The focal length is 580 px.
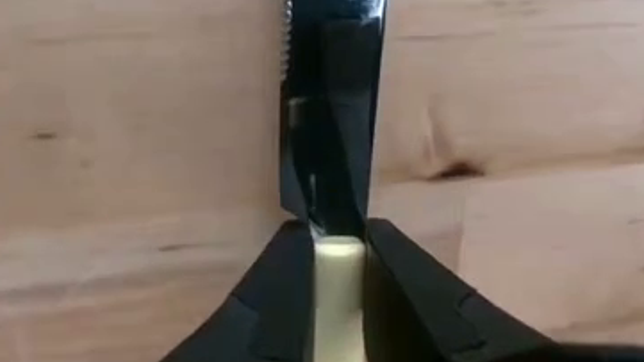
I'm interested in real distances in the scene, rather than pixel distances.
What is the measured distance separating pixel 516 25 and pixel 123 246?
0.281ft

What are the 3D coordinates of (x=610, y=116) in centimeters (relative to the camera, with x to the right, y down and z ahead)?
(5.9, -1.3, 12.2)

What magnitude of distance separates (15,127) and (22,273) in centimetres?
3.2

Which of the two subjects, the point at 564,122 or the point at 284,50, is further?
the point at 564,122

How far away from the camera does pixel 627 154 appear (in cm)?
12.8

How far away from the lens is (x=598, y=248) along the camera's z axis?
139 mm

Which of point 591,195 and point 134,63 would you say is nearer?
point 134,63

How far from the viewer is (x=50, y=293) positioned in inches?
4.50

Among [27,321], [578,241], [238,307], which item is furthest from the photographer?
[578,241]

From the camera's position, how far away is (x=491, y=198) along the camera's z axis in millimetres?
126

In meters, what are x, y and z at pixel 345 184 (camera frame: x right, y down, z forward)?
(0.004, 0.000, 0.100)

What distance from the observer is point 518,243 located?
0.438ft

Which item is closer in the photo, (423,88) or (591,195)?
(423,88)

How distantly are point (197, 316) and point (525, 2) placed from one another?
0.297 ft

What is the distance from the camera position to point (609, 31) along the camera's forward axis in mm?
112

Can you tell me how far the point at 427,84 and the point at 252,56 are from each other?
3.4 centimetres

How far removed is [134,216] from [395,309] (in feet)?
0.188

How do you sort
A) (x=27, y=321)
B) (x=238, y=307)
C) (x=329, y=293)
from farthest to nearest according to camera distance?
(x=27, y=321), (x=329, y=293), (x=238, y=307)

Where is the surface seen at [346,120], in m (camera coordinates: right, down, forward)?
(0.004, -0.010, 0.096)

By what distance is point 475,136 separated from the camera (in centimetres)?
11.8

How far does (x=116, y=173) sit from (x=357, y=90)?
47mm

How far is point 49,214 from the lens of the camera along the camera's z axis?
0.347 feet

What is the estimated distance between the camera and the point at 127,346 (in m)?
0.125
